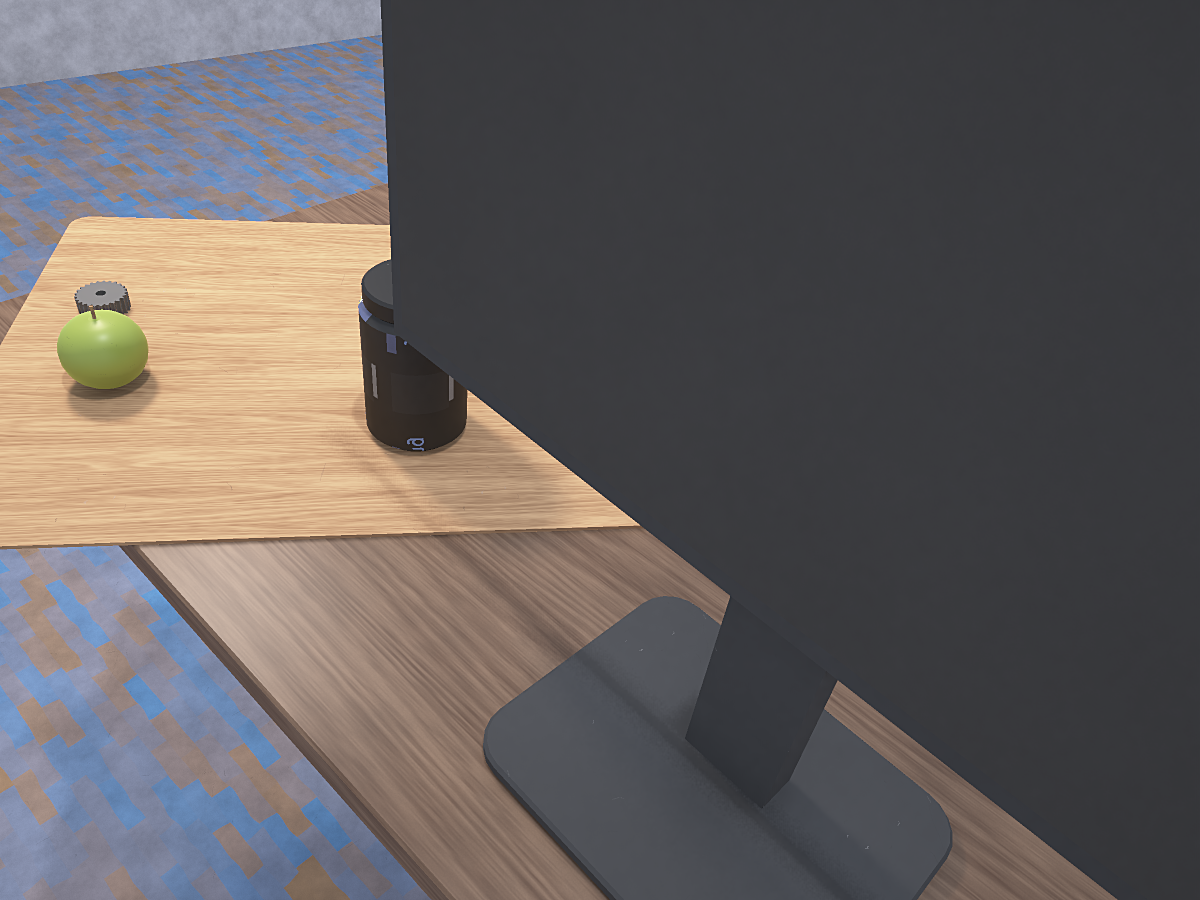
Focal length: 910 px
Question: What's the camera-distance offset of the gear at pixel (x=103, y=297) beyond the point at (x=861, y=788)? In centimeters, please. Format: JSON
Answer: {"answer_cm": 24.9}

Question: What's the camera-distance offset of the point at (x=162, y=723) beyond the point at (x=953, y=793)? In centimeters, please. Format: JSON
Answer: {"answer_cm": 91.8}

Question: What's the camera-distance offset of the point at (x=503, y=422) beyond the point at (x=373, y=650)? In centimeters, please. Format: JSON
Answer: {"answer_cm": 16.7}

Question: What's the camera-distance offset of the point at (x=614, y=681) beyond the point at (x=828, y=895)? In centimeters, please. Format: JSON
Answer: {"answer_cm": 8.0}

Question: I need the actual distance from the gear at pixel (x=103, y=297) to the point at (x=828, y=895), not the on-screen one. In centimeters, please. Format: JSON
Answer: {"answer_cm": 69.2}

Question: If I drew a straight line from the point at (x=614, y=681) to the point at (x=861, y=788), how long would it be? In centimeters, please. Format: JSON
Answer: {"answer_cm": 14.8}

